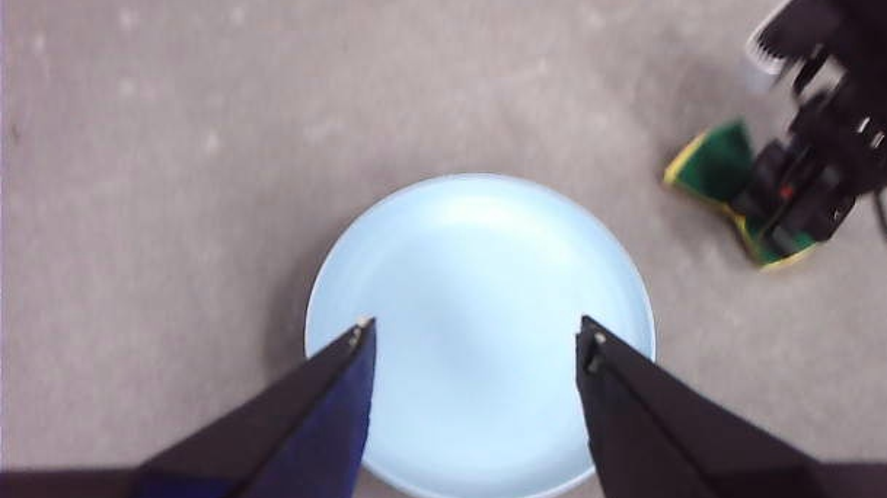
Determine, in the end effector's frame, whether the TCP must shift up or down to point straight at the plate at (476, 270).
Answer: down
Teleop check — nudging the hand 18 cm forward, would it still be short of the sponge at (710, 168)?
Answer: yep
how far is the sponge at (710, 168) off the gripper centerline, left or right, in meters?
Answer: right 0.157
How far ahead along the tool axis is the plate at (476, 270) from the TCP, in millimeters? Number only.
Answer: 268
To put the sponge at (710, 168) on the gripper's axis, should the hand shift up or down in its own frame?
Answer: down
